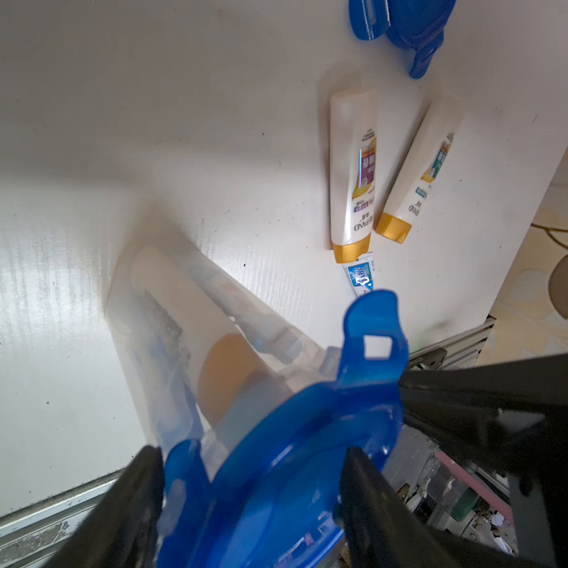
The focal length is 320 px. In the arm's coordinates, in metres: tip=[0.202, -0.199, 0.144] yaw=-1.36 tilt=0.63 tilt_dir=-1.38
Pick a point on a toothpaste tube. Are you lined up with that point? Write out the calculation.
Toothpaste tube: at (360, 278)
Where the gripper would land if it went straight down: (253, 462)
Gap right in the image ~ 0.206 m
Gap up in the image ~ -0.048 m (measured in the arm's xy plane; from this camera angle, the point appears above the landing spot)
Image right, in the arm's axes = (cos(yaw), sin(yaw)) = (cos(-1.36), sin(-1.36)) = (0.209, -0.978)
Image up, in the arm's axes = (-sin(yaw), cos(yaw)) = (0.978, 0.209)
Move = gap right * image right + gap up * image up = 0.206 * (0.209, -0.978) + (-0.048) * (0.978, 0.209) = (-0.004, -0.211) m
New position = tip + move = (0.202, -0.199) + (-0.004, -0.211) = (0.198, -0.410) m
Distance to move = sqrt((-0.004)**2 + (-0.211)**2) = 0.211 m
Lined up (within 0.02 m)? 0.211 >= 0.02, so no
